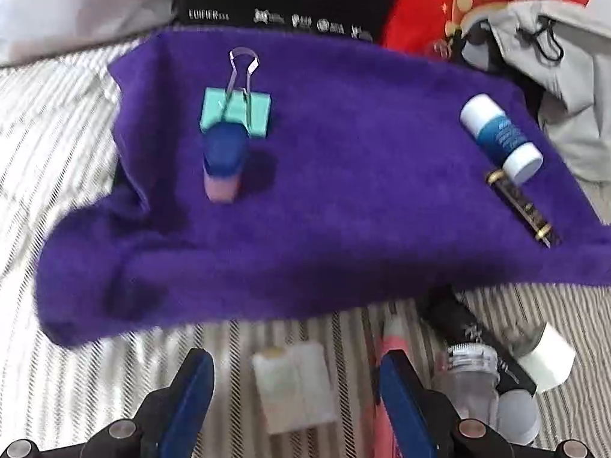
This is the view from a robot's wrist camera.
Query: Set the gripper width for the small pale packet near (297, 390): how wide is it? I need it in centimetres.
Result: about 2.7 cm
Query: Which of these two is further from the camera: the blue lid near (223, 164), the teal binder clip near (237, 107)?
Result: the teal binder clip
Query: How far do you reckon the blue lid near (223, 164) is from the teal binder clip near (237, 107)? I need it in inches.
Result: about 2.8 in
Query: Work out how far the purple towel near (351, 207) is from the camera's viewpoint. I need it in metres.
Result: about 0.208 m
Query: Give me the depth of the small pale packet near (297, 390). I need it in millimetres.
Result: about 127 mm
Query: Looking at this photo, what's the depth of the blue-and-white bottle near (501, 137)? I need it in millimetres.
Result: about 247 mm
